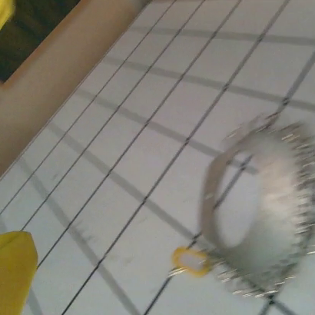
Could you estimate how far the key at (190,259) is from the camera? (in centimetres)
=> Close to 32.7 cm.
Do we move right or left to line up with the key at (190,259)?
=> From what I can see, right.
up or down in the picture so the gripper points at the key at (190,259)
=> Down, in the camera frame.
